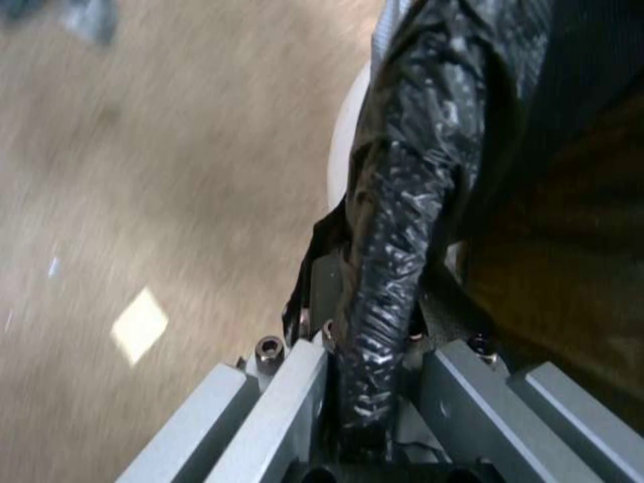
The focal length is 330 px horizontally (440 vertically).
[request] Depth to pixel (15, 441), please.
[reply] 22.1 cm.
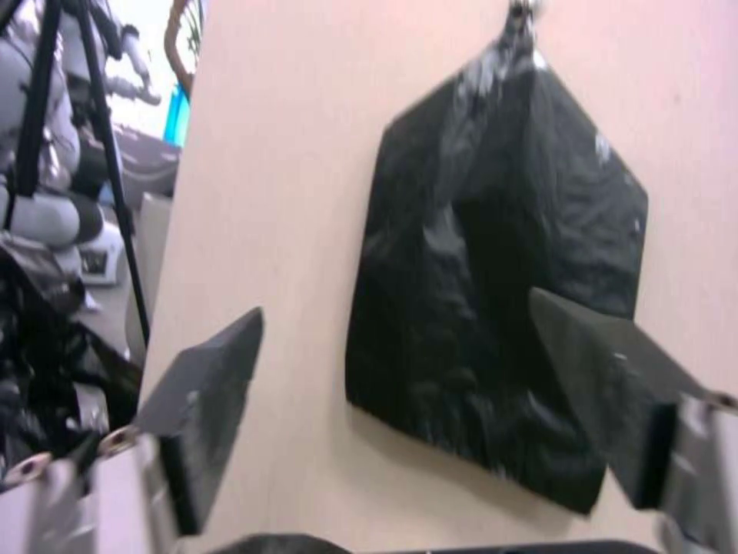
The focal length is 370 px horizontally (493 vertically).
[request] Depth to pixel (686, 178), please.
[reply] 36.7 cm.
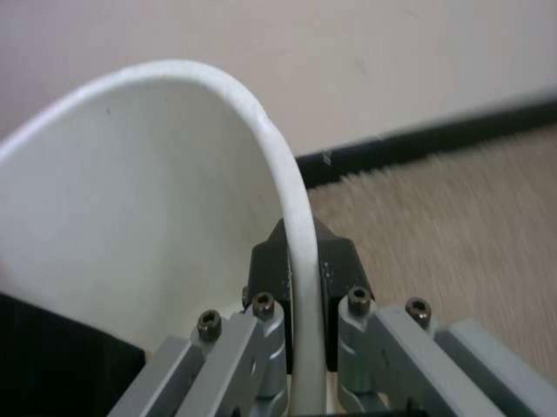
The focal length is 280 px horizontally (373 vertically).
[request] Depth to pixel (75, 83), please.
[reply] 36.3 cm.
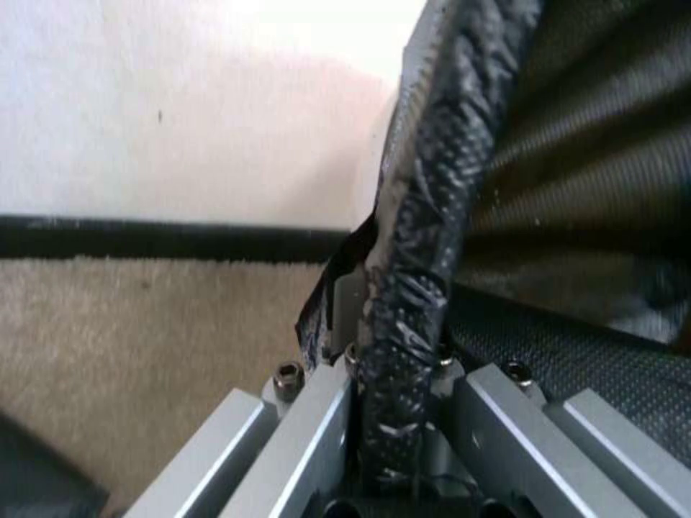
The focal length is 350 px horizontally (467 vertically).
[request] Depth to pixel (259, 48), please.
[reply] 31.6 cm.
